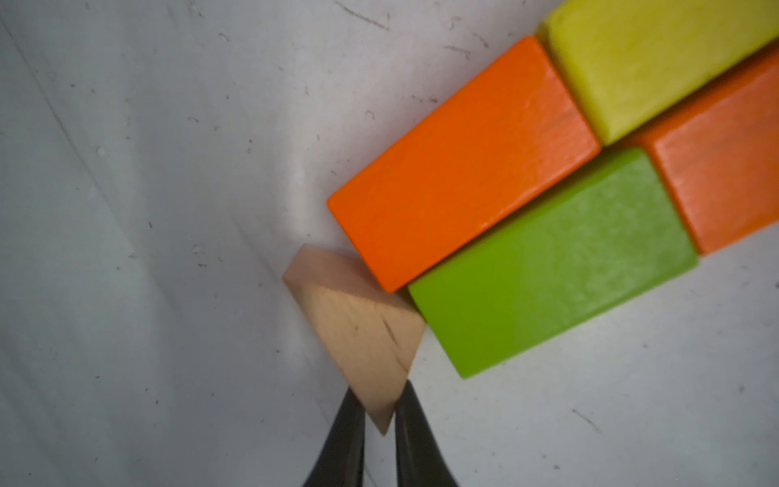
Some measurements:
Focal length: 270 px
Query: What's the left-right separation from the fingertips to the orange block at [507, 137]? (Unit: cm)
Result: right 2.8
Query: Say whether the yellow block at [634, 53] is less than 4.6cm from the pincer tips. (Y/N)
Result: N
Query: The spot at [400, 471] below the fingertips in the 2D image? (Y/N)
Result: Y
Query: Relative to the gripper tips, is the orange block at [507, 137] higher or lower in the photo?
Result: higher
